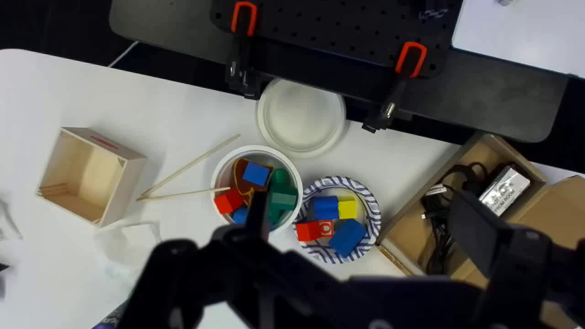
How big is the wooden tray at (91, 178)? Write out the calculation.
Actual size ≈ 14.8 cm
Opposite edges: (73, 213), (108, 139)
Size in the image = √((108 - 73)² + (213 - 139)²) = 82 px
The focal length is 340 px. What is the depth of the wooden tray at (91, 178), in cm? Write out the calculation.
Distance = focal length · actual size / size in the image = 340 · 14.8 / 82 = 61.4 cm
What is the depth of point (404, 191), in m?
0.589
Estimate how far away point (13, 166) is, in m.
0.662
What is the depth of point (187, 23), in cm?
47.4
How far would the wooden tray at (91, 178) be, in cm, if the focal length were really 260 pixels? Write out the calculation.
Distance = focal length · actual size / size in the image = 260 · 14.8 / 82 = 46.9 cm
